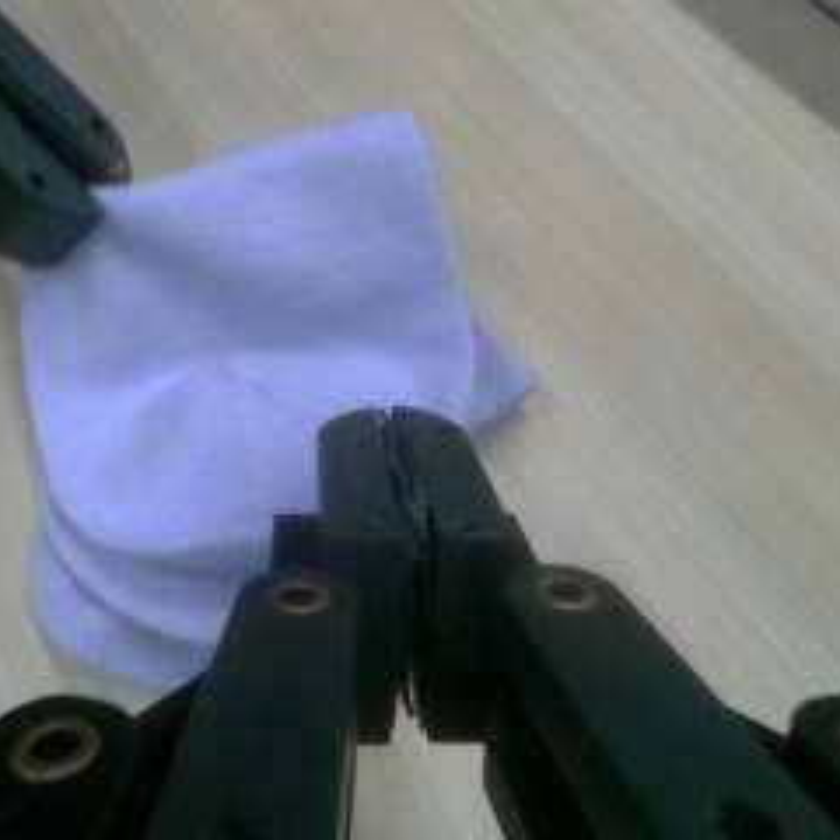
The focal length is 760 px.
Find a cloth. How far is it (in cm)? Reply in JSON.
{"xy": [257, 309], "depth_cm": 12.6}
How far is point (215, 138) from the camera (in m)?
0.193
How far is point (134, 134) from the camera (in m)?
0.195
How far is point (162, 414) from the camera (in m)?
0.132
